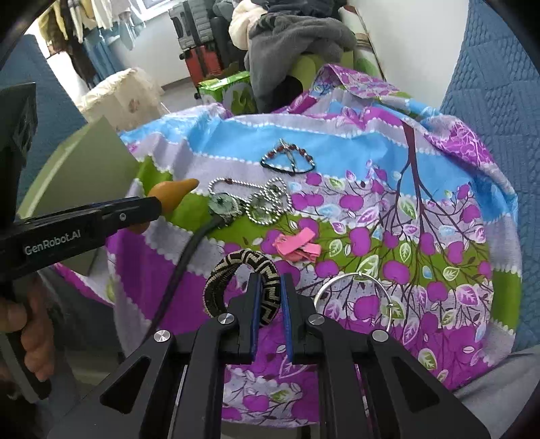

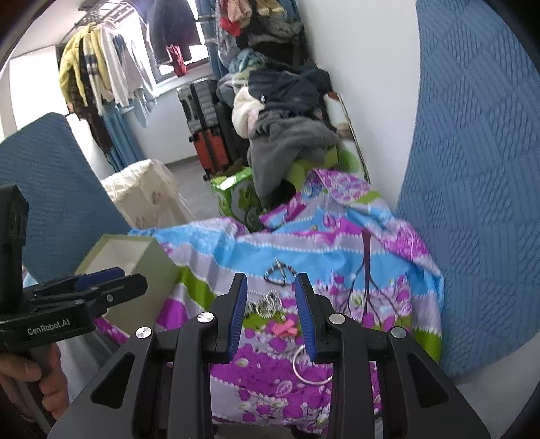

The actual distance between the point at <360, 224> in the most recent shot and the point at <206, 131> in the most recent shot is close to 1417 millimetres.
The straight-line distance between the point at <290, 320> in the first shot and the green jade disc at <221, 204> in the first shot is 133 millimetres.
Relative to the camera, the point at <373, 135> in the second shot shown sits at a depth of 568 millimetres.
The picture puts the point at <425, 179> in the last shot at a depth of 255 millimetres.
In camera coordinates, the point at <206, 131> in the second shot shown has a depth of 1435 millimetres.
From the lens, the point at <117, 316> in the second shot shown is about 239 millimetres away.
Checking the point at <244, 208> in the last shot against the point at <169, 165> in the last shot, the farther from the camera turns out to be the point at <169, 165> in the last shot.
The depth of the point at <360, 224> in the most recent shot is 417 millimetres.
